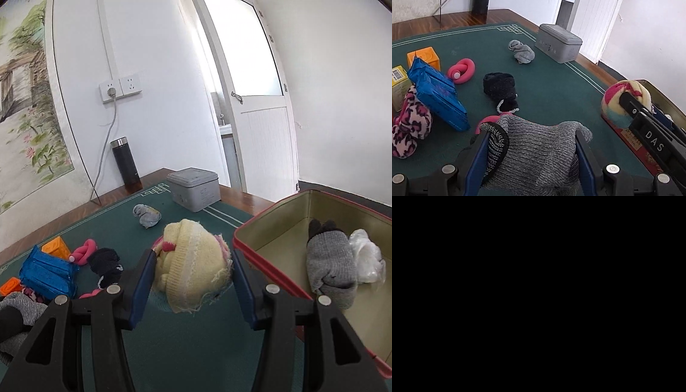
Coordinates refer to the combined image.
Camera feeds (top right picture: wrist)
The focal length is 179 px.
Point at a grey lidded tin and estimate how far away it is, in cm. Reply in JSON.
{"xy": [558, 46], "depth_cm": 44.4}
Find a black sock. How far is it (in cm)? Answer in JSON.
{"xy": [500, 88], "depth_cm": 28.6}
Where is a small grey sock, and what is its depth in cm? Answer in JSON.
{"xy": [522, 51], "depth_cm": 40.7}
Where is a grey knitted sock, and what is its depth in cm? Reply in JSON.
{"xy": [540, 159], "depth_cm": 10.3}
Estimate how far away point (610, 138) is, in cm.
29.5
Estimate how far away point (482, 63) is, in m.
0.391
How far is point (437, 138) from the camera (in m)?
0.225
